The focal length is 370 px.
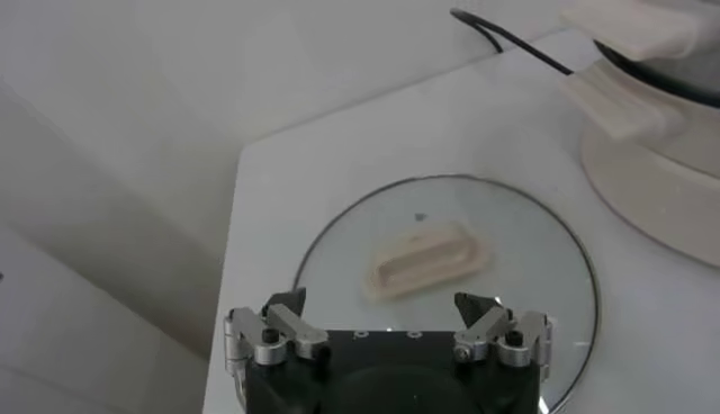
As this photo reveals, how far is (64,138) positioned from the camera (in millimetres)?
535

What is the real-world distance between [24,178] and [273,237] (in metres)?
0.430

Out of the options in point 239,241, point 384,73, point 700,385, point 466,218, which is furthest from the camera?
point 384,73

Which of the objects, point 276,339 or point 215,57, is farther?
point 215,57

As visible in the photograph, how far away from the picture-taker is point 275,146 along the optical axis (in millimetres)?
580

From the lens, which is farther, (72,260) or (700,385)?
(72,260)

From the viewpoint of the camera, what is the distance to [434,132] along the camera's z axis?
1.609 ft

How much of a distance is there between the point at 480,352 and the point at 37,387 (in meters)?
0.573

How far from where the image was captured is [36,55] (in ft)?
1.514

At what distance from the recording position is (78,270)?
69.9 centimetres

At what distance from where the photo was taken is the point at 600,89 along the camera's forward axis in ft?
0.869

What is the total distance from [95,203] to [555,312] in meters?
0.684

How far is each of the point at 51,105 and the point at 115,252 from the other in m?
0.291

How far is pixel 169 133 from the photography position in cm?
56.0

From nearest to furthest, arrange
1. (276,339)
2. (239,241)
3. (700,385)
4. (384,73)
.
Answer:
(276,339) → (700,385) → (239,241) → (384,73)

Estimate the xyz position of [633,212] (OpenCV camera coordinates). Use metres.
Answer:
(0.230, -0.001, 0.310)

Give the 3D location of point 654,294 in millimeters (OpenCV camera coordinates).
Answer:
(225, 62, 281)

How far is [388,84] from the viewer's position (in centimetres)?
57.5

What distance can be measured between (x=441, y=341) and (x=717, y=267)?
257mm

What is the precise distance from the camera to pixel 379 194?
17.25 inches

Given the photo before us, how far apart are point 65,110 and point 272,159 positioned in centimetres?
28.8

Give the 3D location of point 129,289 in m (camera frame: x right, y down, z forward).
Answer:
(-0.474, 0.157, 0.759)

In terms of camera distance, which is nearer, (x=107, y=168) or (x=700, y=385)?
(x=700, y=385)
